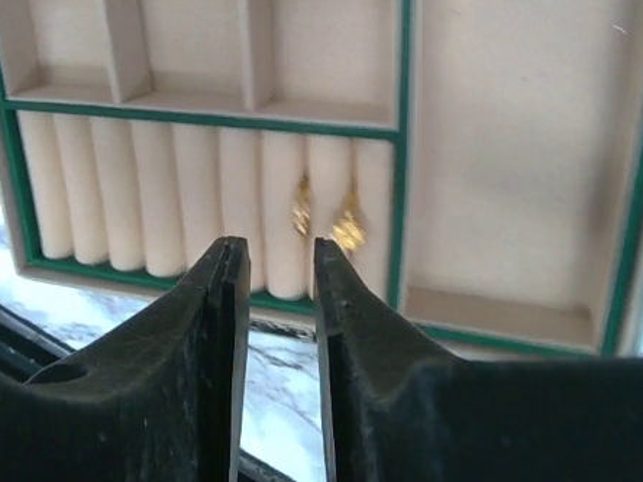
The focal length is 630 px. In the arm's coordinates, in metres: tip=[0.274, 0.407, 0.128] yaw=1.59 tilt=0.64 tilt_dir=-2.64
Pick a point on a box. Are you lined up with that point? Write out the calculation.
Box: pixel (338, 28)
Going straight down, the gripper lands at: (343, 180)
Gap right in the picture: about -0.005 m
Gap up in the picture: about 0.046 m
Picture right, in the arm's axes = (cos(yaw), sin(yaw)) = (cos(1.59), sin(1.59)) = (-0.019, 1.000)
Picture up, in the arm's axes = (-sin(yaw), cos(yaw)) = (-1.000, -0.019)
Move = gap right * picture right + gap up * picture up = -0.005 * (-0.019, 1.000) + 0.046 * (-1.000, -0.019) = (-0.046, -0.006) m
Target = tip + move = (0.274, 0.407) + (-0.046, -0.006) = (0.228, 0.401) m
Length of the move = sqrt((-0.046)^2 + (-0.006)^2) = 0.046 m
Lined up (within 0.02 m)? 0.046 >= 0.02, so no
